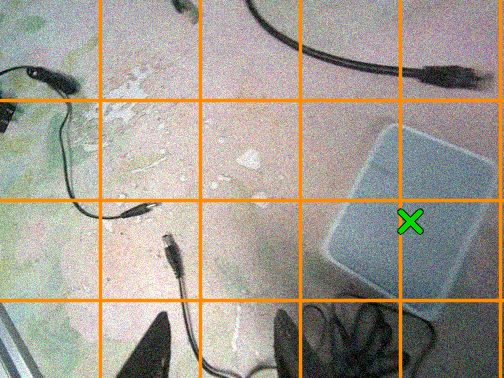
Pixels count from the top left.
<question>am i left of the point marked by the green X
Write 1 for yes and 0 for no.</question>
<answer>1</answer>
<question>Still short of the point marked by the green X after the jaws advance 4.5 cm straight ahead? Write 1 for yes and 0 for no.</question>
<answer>1</answer>
